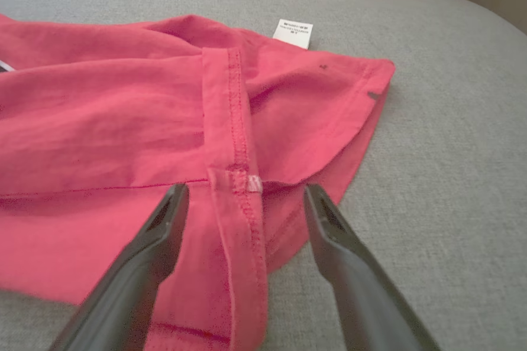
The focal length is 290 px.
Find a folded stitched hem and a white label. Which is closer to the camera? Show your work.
Folded stitched hem: at (235, 127), depth ≈ 12.7 cm
White label: at (294, 32), depth ≈ 21.5 cm
Depths: 12.7 < 21.5
Closer to the camera: folded stitched hem
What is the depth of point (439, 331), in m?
0.118
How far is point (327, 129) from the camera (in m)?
0.164
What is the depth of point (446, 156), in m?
0.168
